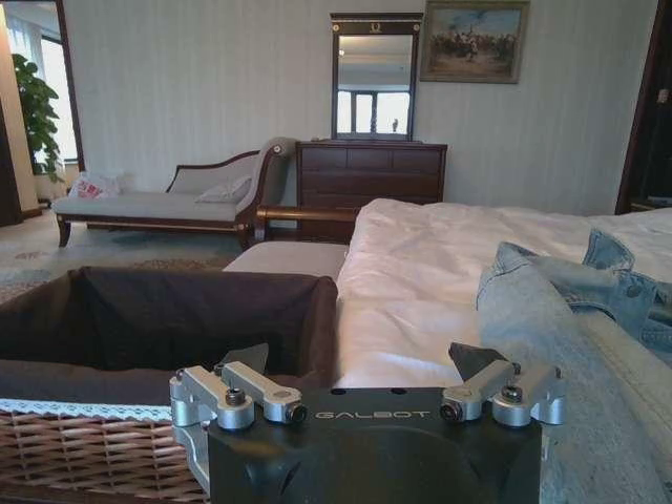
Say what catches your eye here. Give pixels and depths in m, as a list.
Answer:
- woven wicker basket (96, 453): 0.407 m

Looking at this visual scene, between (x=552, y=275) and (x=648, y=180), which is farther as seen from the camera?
(x=648, y=180)

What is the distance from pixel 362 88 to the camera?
3508 mm

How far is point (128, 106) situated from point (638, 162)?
4422 millimetres

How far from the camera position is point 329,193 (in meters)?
3.293

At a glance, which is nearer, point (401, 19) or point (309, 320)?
point (309, 320)

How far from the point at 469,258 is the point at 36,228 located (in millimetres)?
4393

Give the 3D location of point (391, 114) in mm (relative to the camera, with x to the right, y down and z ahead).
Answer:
(449, -1216, 3548)

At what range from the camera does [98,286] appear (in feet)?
2.181

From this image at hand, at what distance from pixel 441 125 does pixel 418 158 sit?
609 mm

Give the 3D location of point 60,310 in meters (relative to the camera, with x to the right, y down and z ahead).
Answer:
(-0.403, 0.078, 0.594)

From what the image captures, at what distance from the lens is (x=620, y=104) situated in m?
3.409

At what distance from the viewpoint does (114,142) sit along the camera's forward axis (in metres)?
3.826

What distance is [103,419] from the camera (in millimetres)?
391

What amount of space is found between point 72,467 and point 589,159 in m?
4.090

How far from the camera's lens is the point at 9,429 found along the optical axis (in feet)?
1.321

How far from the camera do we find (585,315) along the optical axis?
0.445 metres

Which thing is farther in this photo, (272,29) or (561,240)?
(272,29)
